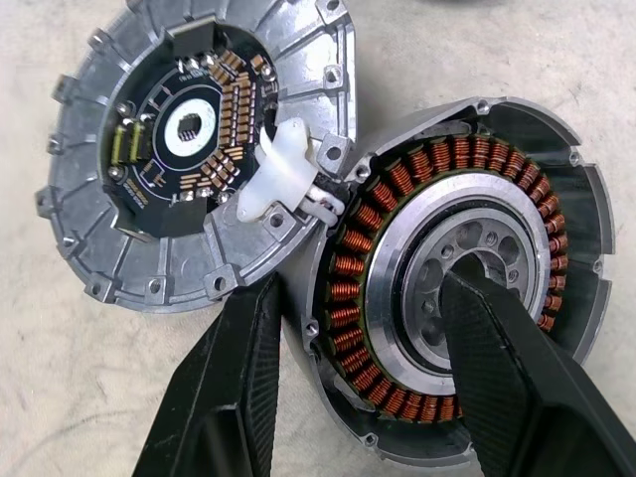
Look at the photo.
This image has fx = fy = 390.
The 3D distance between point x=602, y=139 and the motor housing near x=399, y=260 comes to 3.8 inches.
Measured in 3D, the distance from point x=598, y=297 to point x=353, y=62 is 3.7 inches.
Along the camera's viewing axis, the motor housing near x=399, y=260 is 3.7 inches out.
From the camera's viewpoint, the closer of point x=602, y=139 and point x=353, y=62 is point x=353, y=62.
